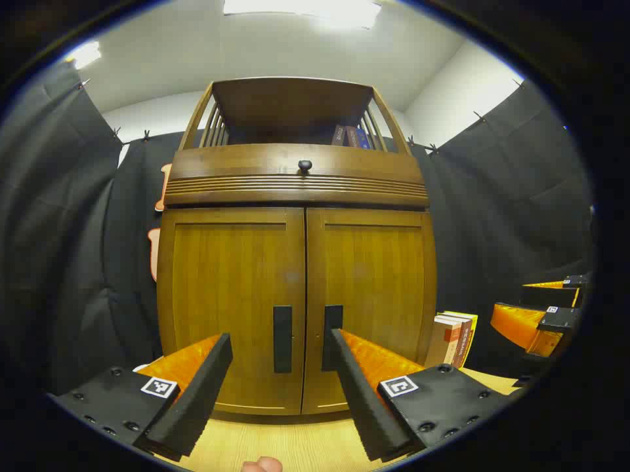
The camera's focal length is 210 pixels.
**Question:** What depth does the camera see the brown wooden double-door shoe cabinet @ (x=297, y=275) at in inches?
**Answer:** 14.4

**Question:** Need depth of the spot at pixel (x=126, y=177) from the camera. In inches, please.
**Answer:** 30.9

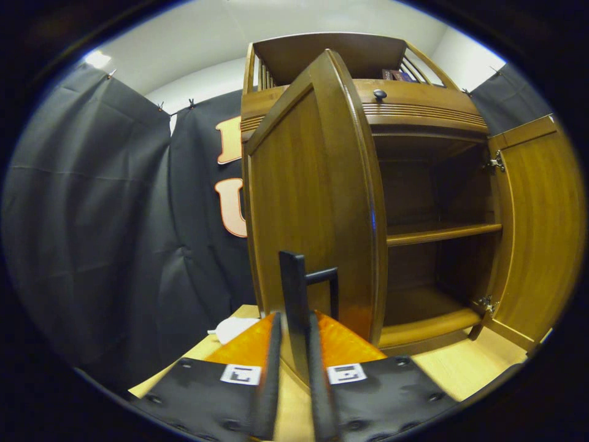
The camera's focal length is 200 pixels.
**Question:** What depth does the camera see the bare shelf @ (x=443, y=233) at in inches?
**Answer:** 12.1

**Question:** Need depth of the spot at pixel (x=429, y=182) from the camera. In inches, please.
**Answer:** 23.9

